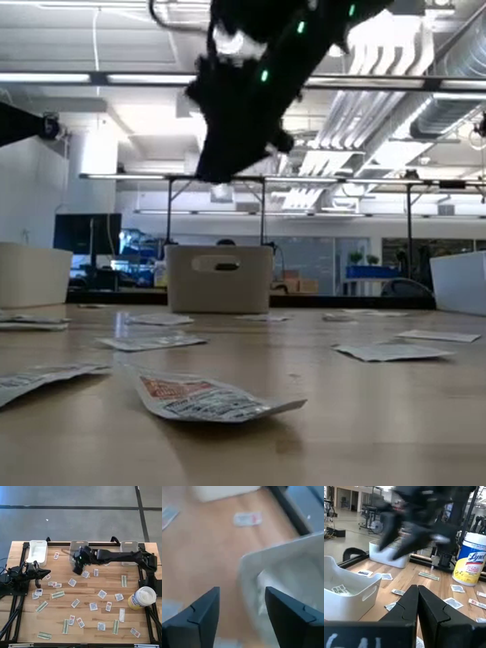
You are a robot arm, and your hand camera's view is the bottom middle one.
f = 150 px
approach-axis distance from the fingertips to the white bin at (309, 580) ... 17 cm
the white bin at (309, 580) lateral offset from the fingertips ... 15 cm to the right
